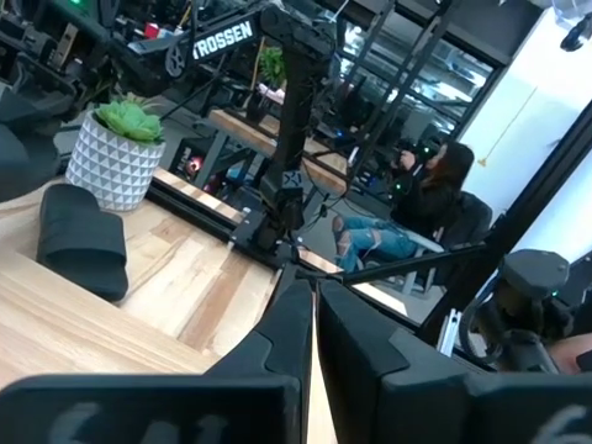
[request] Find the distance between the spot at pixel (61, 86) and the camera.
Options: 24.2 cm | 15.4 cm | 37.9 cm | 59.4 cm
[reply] 37.9 cm
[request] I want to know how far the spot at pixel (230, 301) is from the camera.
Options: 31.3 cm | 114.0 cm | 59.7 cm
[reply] 59.7 cm
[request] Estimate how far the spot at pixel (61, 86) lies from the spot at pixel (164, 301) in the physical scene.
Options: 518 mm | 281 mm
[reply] 281 mm
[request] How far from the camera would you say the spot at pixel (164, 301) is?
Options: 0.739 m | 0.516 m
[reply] 0.516 m
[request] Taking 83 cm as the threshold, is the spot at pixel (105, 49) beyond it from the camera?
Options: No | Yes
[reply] No
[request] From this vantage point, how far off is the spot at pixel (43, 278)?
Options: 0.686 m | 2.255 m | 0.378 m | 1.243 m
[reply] 0.378 m
